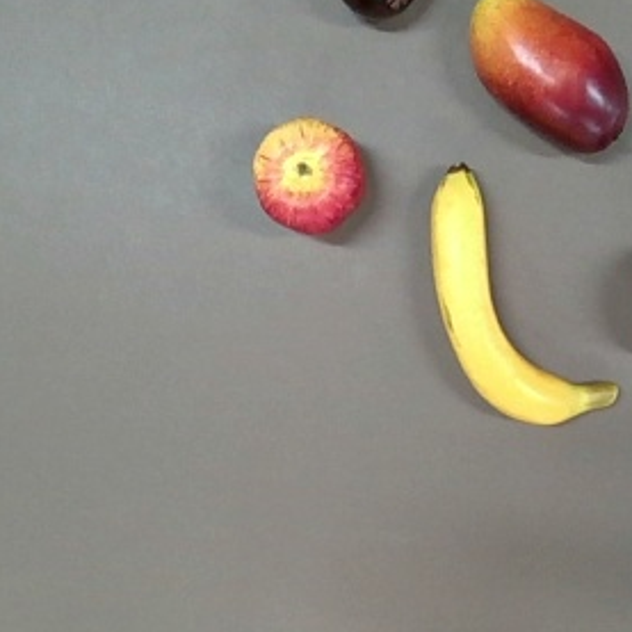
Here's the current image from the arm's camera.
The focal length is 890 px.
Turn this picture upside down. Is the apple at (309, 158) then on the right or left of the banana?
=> right
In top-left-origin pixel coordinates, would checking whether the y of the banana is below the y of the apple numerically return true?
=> no
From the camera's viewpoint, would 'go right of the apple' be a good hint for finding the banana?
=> yes
